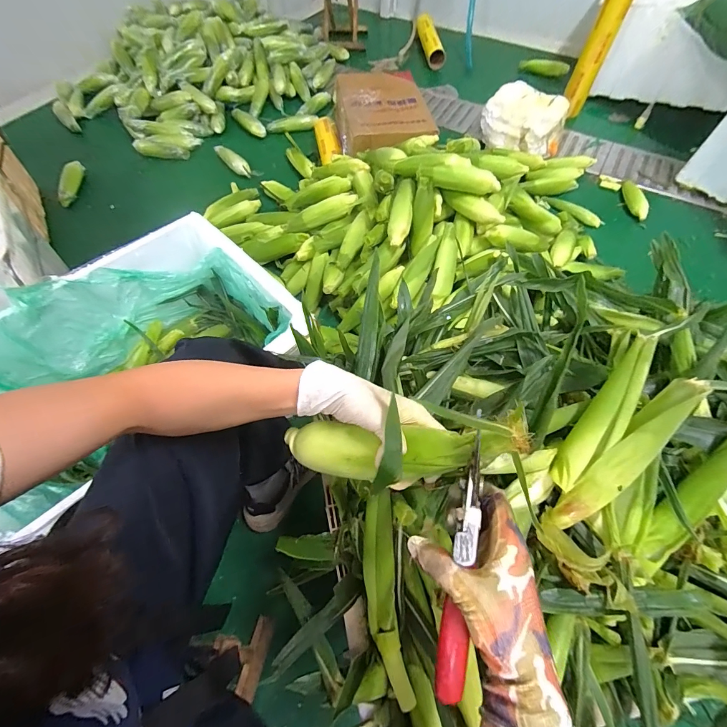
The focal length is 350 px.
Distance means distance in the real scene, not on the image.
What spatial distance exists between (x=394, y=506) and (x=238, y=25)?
2.09 m

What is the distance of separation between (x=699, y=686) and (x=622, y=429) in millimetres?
255

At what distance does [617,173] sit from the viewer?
1388mm

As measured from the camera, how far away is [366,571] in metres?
0.40

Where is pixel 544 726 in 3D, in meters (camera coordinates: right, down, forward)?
(0.112, 0.225, 0.218)

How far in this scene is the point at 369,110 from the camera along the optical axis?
1263 millimetres

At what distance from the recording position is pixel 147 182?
139.7 centimetres

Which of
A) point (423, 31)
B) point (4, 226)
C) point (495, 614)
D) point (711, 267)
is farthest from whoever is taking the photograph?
point (423, 31)

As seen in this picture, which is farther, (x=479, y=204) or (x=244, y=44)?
(x=244, y=44)

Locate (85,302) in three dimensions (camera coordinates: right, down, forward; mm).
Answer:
(-584, -129, 735)

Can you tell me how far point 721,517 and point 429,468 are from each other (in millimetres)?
372

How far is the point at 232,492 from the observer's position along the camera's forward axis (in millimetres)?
490

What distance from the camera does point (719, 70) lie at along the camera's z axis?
4.513 feet

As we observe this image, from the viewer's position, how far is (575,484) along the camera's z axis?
40.5cm

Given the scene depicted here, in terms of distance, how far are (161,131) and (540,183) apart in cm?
149.4

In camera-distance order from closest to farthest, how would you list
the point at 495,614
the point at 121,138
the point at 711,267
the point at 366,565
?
the point at 495,614, the point at 366,565, the point at 711,267, the point at 121,138

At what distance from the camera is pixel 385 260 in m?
0.94

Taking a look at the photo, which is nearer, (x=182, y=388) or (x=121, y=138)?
(x=182, y=388)

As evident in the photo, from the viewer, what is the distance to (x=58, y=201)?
3.990 ft

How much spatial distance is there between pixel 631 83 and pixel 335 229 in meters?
1.54

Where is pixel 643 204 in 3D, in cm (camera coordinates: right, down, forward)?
(99.0, -56.3, 123.8)

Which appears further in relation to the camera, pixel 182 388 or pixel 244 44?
pixel 244 44

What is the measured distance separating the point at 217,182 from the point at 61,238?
0.59 metres
